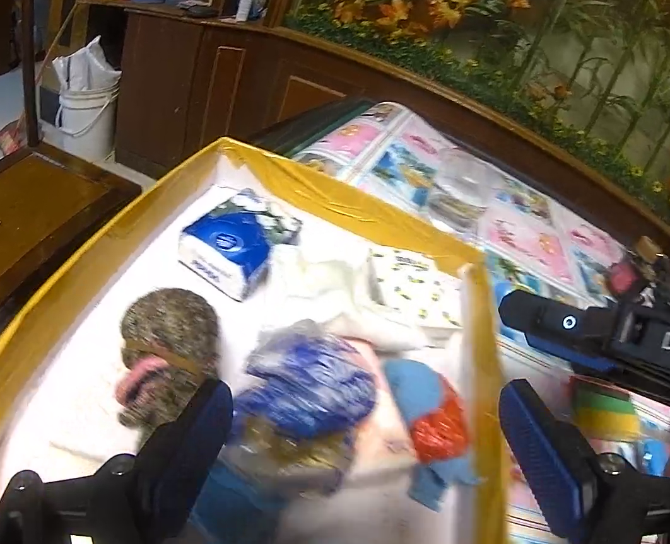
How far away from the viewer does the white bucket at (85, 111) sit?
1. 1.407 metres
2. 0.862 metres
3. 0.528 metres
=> 1
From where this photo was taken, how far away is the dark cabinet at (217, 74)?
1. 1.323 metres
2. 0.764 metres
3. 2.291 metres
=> 1
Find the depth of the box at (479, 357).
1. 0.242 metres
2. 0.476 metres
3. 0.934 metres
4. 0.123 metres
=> 1
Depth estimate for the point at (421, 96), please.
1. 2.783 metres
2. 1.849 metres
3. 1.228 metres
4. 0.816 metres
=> 3
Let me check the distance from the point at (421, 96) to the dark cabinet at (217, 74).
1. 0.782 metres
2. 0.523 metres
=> 1
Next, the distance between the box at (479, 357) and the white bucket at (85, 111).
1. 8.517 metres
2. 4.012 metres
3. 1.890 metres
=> 3
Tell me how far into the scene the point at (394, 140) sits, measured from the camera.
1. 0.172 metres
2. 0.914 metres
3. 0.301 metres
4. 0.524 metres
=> 4
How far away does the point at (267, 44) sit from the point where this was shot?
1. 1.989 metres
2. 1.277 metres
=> 2
